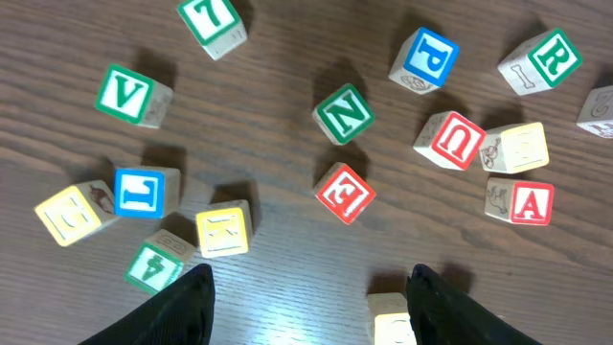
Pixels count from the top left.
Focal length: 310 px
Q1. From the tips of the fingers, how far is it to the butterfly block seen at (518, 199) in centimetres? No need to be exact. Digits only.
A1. 19

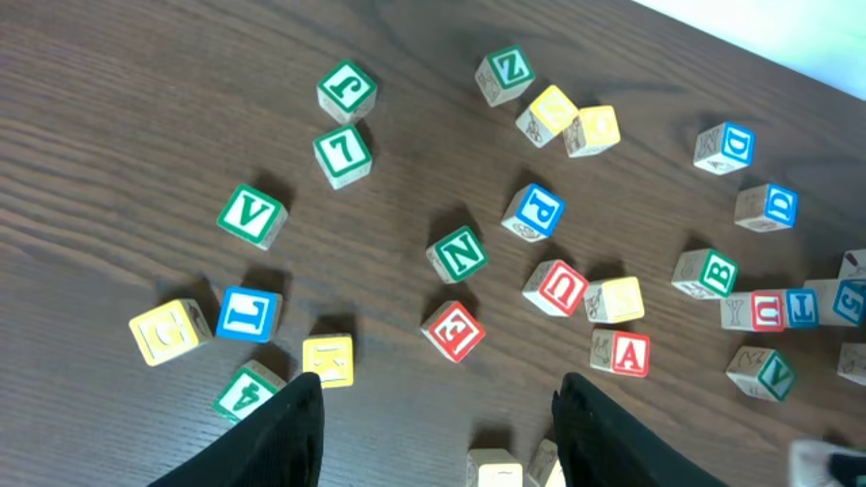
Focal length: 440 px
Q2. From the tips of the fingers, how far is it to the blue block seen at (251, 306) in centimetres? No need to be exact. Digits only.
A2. 21

